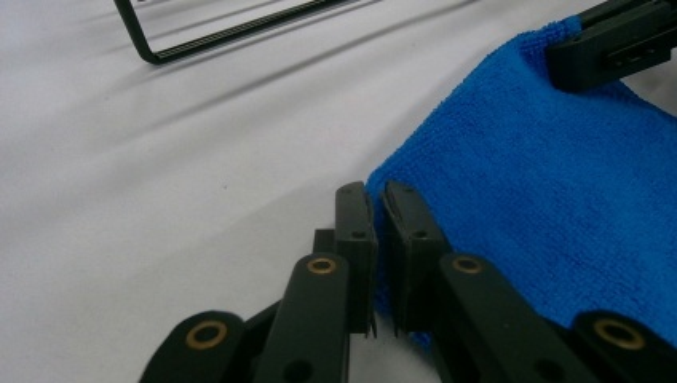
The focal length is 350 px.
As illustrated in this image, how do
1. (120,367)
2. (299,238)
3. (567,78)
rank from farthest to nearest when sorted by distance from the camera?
(567,78), (299,238), (120,367)

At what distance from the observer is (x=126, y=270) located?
3.79 inches

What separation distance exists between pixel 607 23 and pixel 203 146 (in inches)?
6.43

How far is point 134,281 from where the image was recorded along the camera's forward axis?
96mm

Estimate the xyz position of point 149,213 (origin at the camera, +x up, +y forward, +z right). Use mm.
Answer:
(-6, 105, -58)

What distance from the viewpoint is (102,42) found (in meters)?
0.13

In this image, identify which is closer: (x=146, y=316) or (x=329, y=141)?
(x=146, y=316)

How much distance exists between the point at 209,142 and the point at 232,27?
2.20 inches

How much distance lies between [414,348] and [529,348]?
0.174 feet

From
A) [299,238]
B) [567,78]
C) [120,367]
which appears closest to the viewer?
[120,367]

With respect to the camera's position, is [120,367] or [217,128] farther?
[217,128]

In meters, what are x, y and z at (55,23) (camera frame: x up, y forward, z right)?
(0.063, 0.128, -0.106)

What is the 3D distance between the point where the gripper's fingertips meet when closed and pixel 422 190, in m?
0.02

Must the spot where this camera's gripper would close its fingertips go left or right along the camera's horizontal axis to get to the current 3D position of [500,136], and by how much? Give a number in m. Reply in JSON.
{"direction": "right", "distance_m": 0.043}

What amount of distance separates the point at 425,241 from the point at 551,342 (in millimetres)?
28

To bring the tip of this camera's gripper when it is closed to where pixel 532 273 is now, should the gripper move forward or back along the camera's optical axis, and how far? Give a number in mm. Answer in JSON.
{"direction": "back", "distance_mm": 21}

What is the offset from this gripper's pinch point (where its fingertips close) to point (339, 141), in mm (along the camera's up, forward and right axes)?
(26, 16, -9)

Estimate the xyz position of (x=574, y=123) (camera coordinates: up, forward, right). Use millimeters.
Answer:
(25, 128, 87)

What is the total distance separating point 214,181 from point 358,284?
0.06 metres

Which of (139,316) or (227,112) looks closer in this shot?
(139,316)

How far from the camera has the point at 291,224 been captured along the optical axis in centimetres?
11.1

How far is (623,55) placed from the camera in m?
0.14

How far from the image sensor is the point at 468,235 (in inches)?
3.76

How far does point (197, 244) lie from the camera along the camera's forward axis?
103 millimetres

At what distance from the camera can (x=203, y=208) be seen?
4.27 inches

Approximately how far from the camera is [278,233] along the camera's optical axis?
109 millimetres

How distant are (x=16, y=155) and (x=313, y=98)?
0.10 metres
